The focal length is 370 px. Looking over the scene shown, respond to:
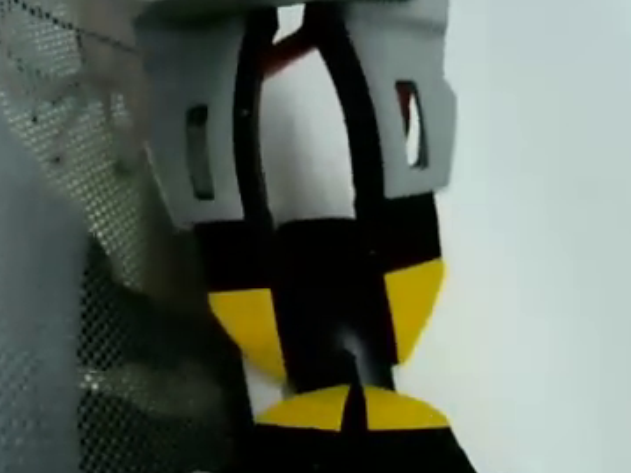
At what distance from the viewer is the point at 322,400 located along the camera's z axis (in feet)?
0.324

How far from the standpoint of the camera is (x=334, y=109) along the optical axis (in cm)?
19.7

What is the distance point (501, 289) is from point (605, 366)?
7.3cm

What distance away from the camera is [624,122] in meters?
0.195

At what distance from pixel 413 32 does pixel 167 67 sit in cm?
6.7

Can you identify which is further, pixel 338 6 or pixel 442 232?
pixel 442 232

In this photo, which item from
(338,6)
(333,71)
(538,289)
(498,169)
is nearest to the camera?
(338,6)

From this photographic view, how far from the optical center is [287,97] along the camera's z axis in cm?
20.1

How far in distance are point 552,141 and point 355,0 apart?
0.563 ft

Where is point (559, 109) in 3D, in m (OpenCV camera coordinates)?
(0.161, -0.082, 0.198)

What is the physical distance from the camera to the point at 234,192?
10.3 centimetres

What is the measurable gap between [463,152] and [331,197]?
0.251ft

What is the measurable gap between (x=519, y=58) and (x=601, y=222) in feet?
0.437

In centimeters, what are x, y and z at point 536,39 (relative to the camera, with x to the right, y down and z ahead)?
(17.5, -15.6, 22.8)

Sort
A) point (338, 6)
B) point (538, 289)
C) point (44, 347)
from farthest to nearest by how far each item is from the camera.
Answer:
1. point (538, 289)
2. point (44, 347)
3. point (338, 6)

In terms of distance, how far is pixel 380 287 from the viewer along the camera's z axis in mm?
118

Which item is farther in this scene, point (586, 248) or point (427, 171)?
point (586, 248)

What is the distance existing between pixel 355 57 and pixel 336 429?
3.70 inches

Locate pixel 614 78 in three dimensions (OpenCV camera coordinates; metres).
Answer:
(0.247, -0.128, 0.215)

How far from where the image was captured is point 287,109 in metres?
0.198

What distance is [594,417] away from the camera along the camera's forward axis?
0.126 meters

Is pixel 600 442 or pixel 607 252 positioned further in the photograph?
pixel 607 252

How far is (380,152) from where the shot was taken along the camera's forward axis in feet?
0.330
